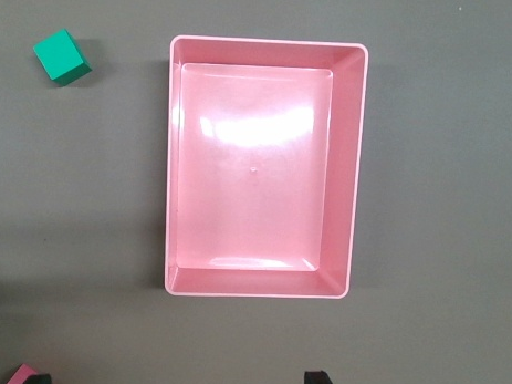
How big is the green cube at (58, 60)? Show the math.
True size ~ 5.2 cm
Opposite edges: (44, 69), (79, 48)
Size in the image = sqrt((79 - 44)**2 + (69 - 48)**2) = 41 px
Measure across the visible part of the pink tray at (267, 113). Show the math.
True size ~ 32.3 cm
Opposite edges: (257, 294), (269, 41)
Size in the image = sqrt((269 - 257)**2 + (294 - 41)**2) = 253 px
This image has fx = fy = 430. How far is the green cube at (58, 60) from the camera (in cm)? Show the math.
Distance from the camera = focal length * true size / size in the image = 430 * 5.2 / 41 = 54.5 cm
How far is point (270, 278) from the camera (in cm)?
62.3
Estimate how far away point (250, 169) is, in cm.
63.2
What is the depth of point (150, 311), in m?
0.660
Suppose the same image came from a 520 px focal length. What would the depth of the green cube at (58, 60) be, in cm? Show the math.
Distance from the camera = focal length * true size / size in the image = 520 * 5.2 / 41 = 66.0 cm
